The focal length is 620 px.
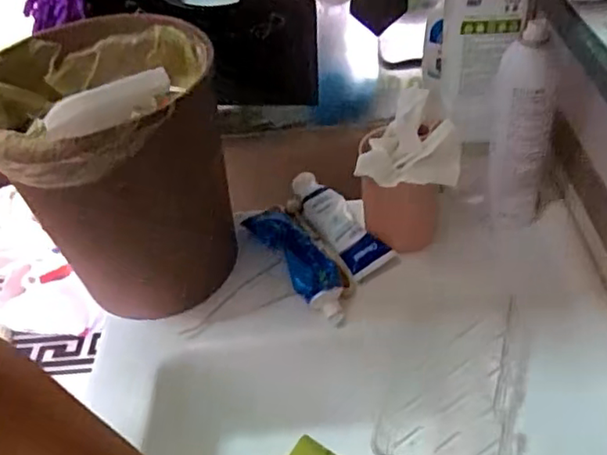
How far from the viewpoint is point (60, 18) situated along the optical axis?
0.654 m

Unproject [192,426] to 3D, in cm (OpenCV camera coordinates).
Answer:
(-11.5, 20.8, 66.1)

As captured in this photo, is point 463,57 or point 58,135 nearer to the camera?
point 58,135

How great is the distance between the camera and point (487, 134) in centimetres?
65.8

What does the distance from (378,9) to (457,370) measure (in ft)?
1.305

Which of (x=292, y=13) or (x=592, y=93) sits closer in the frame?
(x=592, y=93)

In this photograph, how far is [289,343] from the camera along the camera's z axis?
631 millimetres

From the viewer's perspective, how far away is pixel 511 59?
0.600 m

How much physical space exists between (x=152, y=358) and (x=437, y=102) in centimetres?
40.3

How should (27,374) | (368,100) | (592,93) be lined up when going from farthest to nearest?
(368,100), (592,93), (27,374)

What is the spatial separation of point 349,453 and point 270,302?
182 millimetres

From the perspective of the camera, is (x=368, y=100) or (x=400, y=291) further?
(x=368, y=100)

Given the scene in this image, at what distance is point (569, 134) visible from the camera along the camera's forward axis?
61.2 centimetres

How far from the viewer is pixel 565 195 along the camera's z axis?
65.0 cm

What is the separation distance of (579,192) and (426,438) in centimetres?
30.6

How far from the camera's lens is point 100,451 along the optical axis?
0.393 m

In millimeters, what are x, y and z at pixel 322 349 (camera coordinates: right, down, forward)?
(20, 124, 633)

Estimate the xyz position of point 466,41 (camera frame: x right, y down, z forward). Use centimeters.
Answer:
(16.4, -18.6, 61.7)

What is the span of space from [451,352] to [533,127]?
24.8 centimetres

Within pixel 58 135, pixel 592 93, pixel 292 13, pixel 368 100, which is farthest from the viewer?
pixel 368 100

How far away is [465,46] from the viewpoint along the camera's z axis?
24.49 inches

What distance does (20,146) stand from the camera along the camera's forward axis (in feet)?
1.526

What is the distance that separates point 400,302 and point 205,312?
0.201 m
